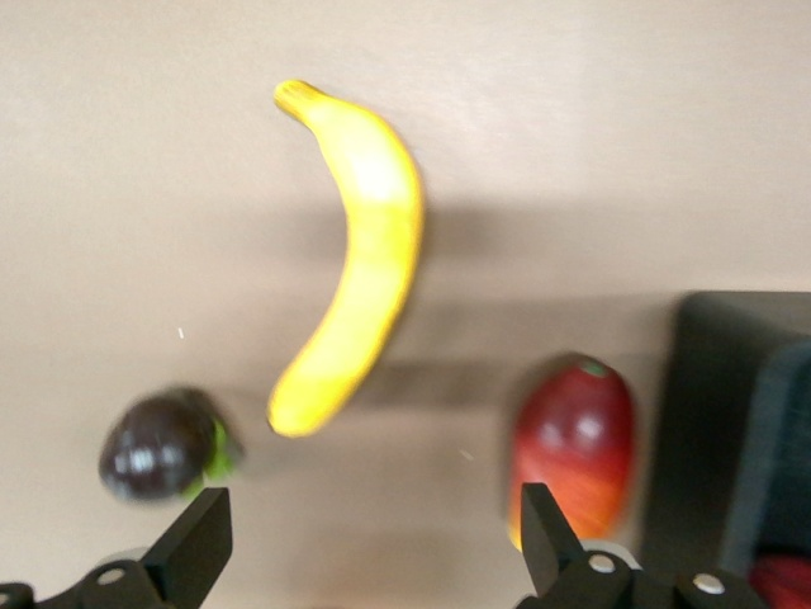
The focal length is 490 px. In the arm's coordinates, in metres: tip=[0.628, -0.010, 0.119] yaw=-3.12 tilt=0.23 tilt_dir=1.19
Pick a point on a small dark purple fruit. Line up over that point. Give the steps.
Small dark purple fruit: pixel (162, 444)
Where the gripper would land: (411, 352)
Gap right in the image ≈ -0.131 m
Gap up in the image ≈ -0.038 m
Image right, in the arm's axes = (cos(yaw), sin(yaw)) = (cos(-3.12), sin(-3.12)) = (-1.000, -0.022)
Image up, in the arm's axes = (-sin(yaw), cos(yaw)) = (0.022, -1.000)
Move = gap right × image right + gap up × image up = -0.131 × (-1.000, -0.022) + (-0.038) × (0.022, -1.000) = (0.130, 0.041) m
Goal = tip + move = (0.628, -0.010) + (0.130, 0.041) = (0.758, 0.031) m
Length of the move = √(0.130² + 0.041²) = 0.136 m
Lined up to begin with (within 0.02 m)? 0.136 ≥ 0.02, so no
